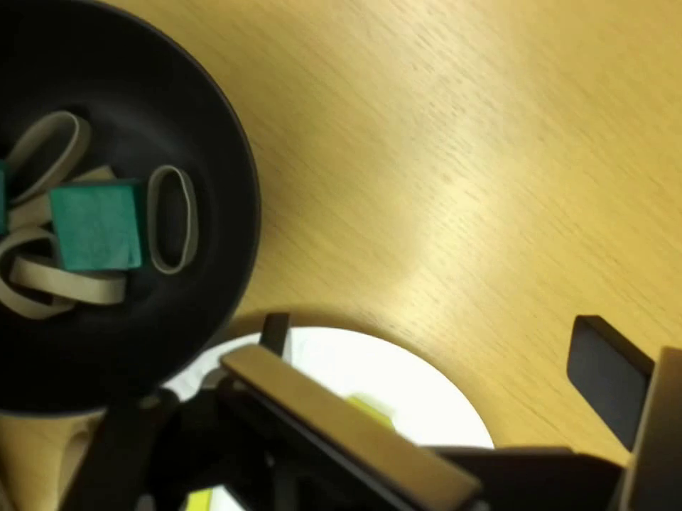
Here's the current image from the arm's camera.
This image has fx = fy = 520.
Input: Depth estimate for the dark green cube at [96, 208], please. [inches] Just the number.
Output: 9.4
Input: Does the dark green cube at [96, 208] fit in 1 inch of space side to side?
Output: No
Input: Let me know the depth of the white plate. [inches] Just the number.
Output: 10.7
